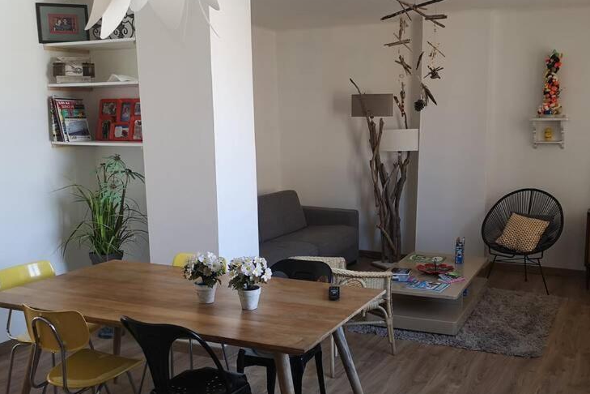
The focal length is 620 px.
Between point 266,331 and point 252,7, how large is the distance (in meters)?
3.97

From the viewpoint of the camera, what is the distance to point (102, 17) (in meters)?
2.23

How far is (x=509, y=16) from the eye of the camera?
20.8 feet

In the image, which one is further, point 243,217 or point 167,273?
point 243,217

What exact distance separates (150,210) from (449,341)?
2.39m

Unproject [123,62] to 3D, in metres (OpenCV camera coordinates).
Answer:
(-1.30, -1.02, 4.92)

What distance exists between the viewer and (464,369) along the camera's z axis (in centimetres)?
407

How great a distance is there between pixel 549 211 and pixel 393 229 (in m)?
1.61

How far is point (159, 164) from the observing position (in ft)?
14.4

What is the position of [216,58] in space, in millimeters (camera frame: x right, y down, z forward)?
(-500, -883, 4102)

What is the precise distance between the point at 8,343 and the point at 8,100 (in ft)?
5.71

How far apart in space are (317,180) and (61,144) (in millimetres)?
3360

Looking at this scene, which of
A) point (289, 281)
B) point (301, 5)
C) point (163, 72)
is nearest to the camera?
point (289, 281)

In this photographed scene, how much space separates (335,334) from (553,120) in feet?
13.9

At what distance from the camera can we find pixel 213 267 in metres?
2.97

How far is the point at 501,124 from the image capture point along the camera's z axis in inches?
257

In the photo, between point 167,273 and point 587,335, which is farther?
point 587,335

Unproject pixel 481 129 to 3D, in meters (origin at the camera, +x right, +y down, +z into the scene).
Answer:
(1.94, -0.70, 6.40)

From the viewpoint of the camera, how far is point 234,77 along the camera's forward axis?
4276 mm

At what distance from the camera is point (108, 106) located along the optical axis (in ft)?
16.1

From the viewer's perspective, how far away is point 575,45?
6057mm

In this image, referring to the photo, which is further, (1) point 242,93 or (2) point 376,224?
(2) point 376,224

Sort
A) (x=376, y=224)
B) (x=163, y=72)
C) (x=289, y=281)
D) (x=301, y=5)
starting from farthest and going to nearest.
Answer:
1. (x=376, y=224)
2. (x=301, y=5)
3. (x=163, y=72)
4. (x=289, y=281)
